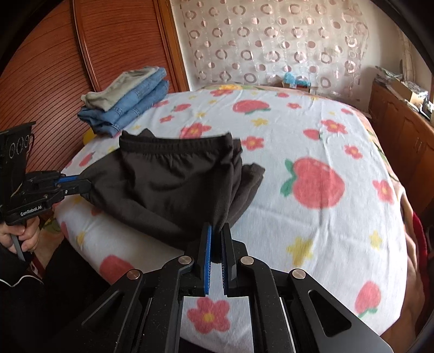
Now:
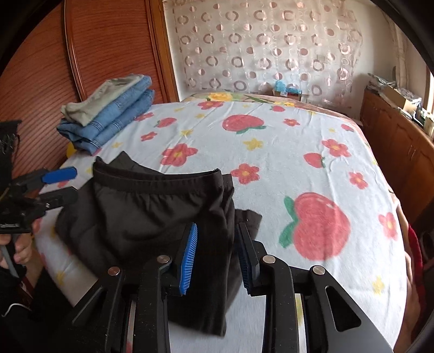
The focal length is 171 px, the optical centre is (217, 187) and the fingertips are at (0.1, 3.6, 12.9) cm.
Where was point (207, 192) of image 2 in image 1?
[220, 151]
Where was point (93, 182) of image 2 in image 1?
[120, 150]
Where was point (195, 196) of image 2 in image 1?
[210, 153]
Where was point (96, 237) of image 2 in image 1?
[125, 192]
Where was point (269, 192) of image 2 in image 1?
[272, 157]
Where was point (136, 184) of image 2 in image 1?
[161, 147]
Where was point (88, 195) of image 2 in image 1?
[116, 162]
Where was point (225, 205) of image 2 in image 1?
[234, 159]
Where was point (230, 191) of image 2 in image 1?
[239, 151]
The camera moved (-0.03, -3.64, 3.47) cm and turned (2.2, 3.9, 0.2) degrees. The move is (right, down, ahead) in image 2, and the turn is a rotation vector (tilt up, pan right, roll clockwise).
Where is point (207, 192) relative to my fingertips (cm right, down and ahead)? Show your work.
Same point in image 1: (220, 151)
Lens distortion: small
Corrected for the turn = (220, 151) rotated by (-2.2, -3.9, -0.2) degrees = (208, 158)
Parallax in y = 158 - 192 = -34 px
Pixels from centre = 158 - 187 = -29 px
Depth = (focal length * move down - pixels from centre * move ahead) / parallax = (171 * (-3.64) - (-29) * 3.47) / (-34) = (-622.44 - (-100.63)) / (-34) = -521.81 / (-34) = 15.3 cm
Right of the camera = (x - centre x) * depth / focal length = (207 - 217) * 15.3 / 171 = -0.9 cm
Down from the camera = (y - centre y) * depth / focal length = (192 - 187) * 15.3 / 171 = 0.4 cm
Offset = (right, down, depth) - fingertips = (-0.9, 0.4, 15.3) - (0.1, 3.6, 12.9) = (-1.0, -3.2, 2.4) cm
Between the fingers? no
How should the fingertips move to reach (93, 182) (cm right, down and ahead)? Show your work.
Same point in image 1: (120, 150)
Lens distortion: too large to triangulate
Depth by eye: about 18.2 cm
Right of the camera: about -16.4 cm
Down from the camera: about -0.7 cm
Offset = (right, down, depth) - fingertips = (-16.4, -0.7, 18.2) - (0.1, 3.6, 12.9) = (-16.5, -4.3, 5.3) cm
Between the fingers? no
